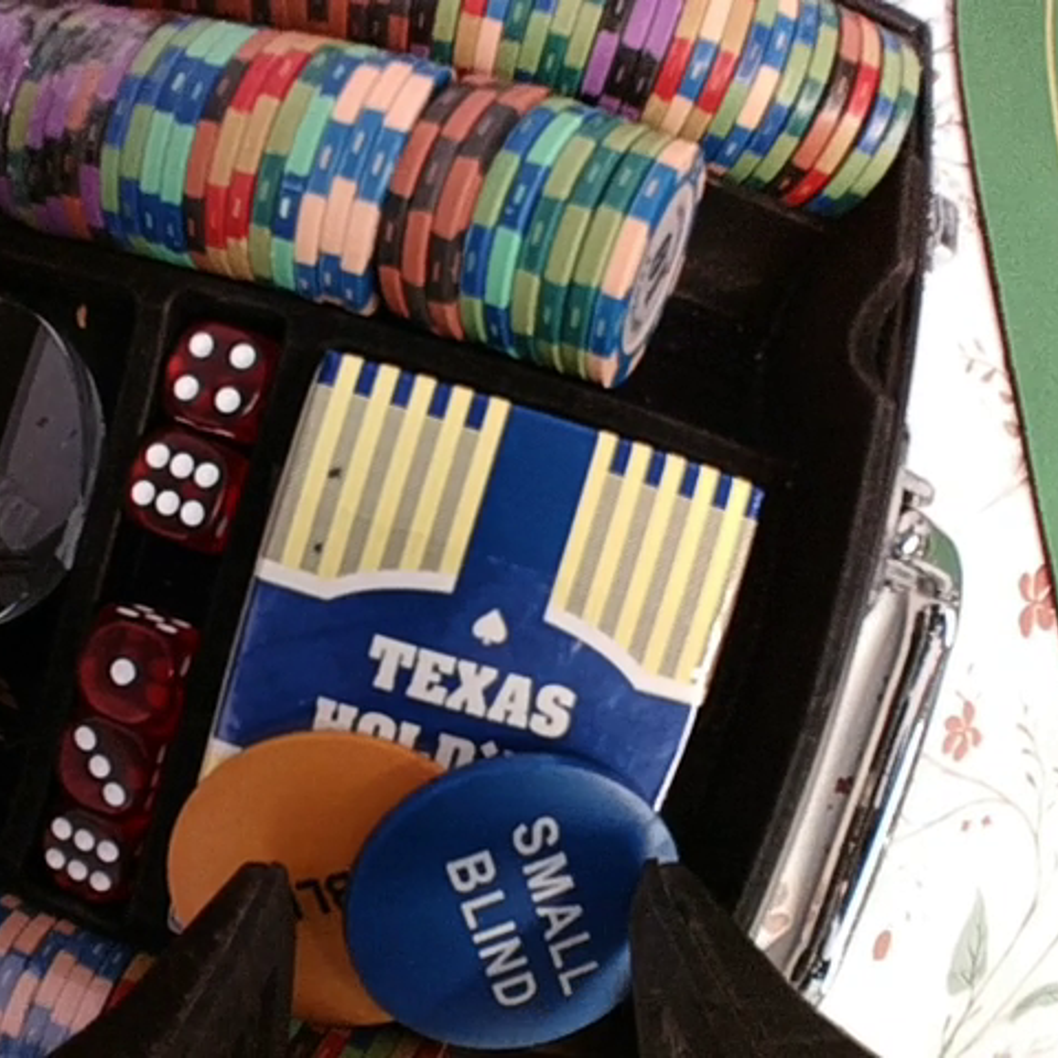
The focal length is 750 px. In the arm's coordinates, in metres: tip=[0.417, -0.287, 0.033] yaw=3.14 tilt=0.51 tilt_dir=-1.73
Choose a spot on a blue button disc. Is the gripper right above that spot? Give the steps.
Blue button disc: at (492, 887)
Going straight down, the gripper lands at: (465, 899)
Gap right in the picture: about 0.003 m
Gap up in the picture: about 0.004 m
Picture right, in the arm's axes = (cos(yaw), sin(yaw)) = (cos(3.14), sin(3.14)) = (-1.000, 0.002)
Picture up, in the arm's axes = (-sin(yaw), cos(yaw)) = (-0.002, -1.000)
Move = gap right * picture right + gap up * picture up = 0.003 * (-1.000, 0.002) + 0.004 * (-0.002, -1.000) = (-0.003, -0.004) m
New position = tip + move = (0.417, -0.287) + (-0.003, -0.004) = (0.414, -0.291) m
Distance to move = sqrt((-0.003)^2 + (-0.004)^2) = 0.005 m
Lined up (within 0.02 m)? 0.005 < 0.02, so yes
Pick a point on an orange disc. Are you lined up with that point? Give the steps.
Orange disc: at (296, 803)
Going straight down, the gripper lands at: (465, 899)
Gap right in the picture: about -0.022 m
Gap up in the picture: about 0.014 m
Picture right, in the arm's axes = (cos(yaw), sin(yaw)) = (cos(3.14), sin(3.14)) = (-1.000, 0.002)
Picture up, in the arm's axes = (-sin(yaw), cos(yaw)) = (-0.002, -1.000)
Move = gap right * picture right + gap up * picture up = -0.022 * (-1.000, 0.002) + 0.014 * (-0.002, -1.000) = (0.022, -0.014) m
New position = tip + move = (0.417, -0.287) + (0.022, -0.014) = (0.439, -0.301) m
Distance to move = sqrt(0.022^2 + (-0.014)^2) = 0.026 m
Lined up (within 0.02 m)? 0.026 >= 0.02, so no
